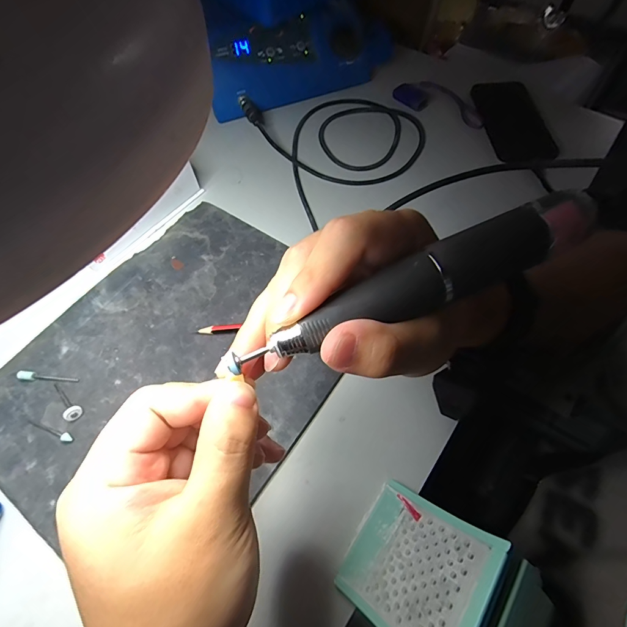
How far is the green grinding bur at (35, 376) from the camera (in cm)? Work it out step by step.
Edge pixels: (16, 375), (78, 379)
True span parallel to the image plane ≈ 5.2 cm
Apparent span = √((78 − 16)² + (379 − 375)²) = 62 px
Focal length ≈ 350 px
Distance from the camera = focal length × true span ÷ apparent span = 350 × 5.2 ÷ 62 = 29.4 cm
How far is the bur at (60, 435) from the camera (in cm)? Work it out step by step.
Edge pixels: (28, 422), (72, 437)
True span parallel to the image plane ≈ 3.6 cm
Apparent span = √((72 − 28)² + (437 − 422)²) = 46 px
Distance from the camera = focal length × true span ÷ apparent span = 350 × 3.6 ÷ 46 = 27.4 cm
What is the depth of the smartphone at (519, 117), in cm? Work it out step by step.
Edge pixels: (495, 82), (532, 162)
True span parallel to the image plane ≈ 11.2 cm
Apparent span = √((532 − 495)² + (162 − 82)²) = 88 px
Distance from the camera = focal length × true span ÷ apparent span = 350 × 11.2 ÷ 88 = 44.5 cm
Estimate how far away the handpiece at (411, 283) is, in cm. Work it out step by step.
Edge pixels: (227, 368), (596, 206)
True span parallel to the image plane ≈ 17.1 cm
Apparent span = √((596 − 227)² + (368 − 206)²) = 403 px
Distance from the camera = focal length × true span ÷ apparent span = 350 × 17.1 ÷ 403 = 14.9 cm
